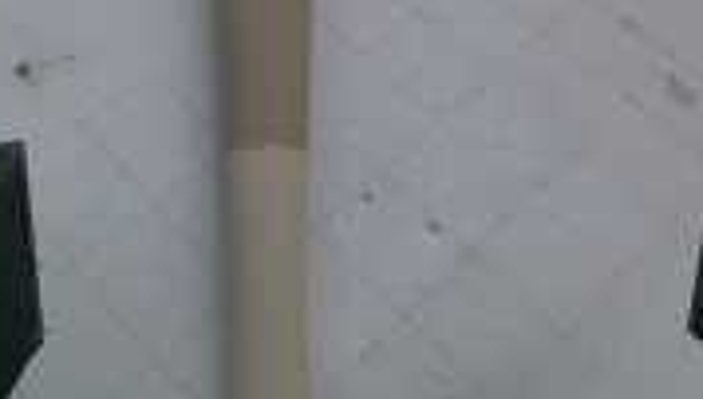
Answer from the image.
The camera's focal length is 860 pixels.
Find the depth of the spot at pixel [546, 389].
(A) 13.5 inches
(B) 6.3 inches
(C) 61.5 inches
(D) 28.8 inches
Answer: (B) 6.3 inches
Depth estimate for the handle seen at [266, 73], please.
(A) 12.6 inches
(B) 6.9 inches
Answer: (B) 6.9 inches
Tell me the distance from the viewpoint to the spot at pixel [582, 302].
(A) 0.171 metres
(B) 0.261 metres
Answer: (A) 0.171 metres
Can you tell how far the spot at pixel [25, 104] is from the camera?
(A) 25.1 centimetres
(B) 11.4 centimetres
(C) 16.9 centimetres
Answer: (C) 16.9 centimetres
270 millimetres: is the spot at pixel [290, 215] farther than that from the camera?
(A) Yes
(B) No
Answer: (B) No
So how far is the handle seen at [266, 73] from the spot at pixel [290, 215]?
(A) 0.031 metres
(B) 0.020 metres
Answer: (A) 0.031 metres
